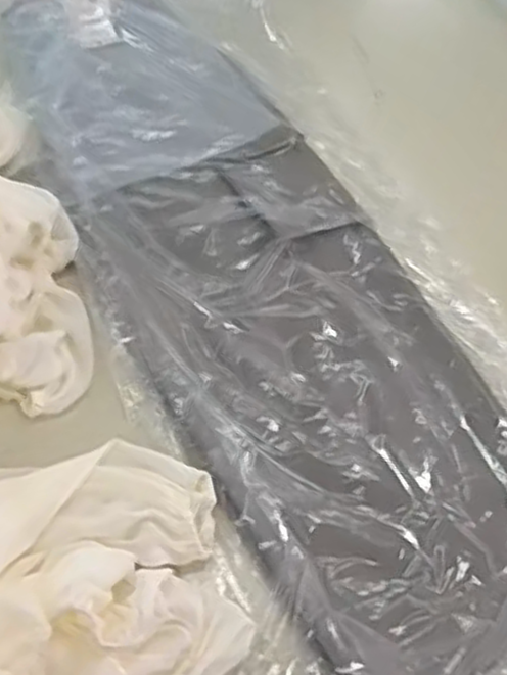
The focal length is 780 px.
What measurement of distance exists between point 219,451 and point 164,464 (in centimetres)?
5.3

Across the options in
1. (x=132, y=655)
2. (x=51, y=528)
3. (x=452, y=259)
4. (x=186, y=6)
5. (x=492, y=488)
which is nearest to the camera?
(x=132, y=655)

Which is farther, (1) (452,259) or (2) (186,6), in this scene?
(2) (186,6)

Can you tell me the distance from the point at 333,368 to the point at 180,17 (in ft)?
1.950

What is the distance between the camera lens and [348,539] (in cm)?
69.4

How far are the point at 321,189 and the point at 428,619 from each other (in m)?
0.509

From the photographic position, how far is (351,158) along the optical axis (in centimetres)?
100.5

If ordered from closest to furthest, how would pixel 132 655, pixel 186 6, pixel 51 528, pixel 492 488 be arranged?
pixel 132 655 → pixel 51 528 → pixel 492 488 → pixel 186 6

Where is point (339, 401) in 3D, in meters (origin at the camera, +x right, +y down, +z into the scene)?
(0.086, 0.066, 0.782)

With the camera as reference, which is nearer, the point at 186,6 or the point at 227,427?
the point at 227,427

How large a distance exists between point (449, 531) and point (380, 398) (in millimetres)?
149

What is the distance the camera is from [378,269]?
2.843ft

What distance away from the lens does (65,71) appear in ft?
3.318

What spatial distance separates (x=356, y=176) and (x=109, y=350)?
39.2 centimetres

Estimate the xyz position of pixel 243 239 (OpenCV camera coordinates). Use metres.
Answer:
(-0.011, -0.106, 0.879)

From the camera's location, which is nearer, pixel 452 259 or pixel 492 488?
pixel 492 488

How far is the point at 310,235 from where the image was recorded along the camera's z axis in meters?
0.880

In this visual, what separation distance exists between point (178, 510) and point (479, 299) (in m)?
0.423

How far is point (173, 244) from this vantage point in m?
0.868

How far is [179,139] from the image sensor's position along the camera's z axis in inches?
38.47

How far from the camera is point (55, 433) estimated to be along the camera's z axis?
29.48 inches

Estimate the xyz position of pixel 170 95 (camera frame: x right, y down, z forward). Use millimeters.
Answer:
(-106, -303, 1015)

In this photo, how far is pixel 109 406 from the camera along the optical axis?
0.766 m
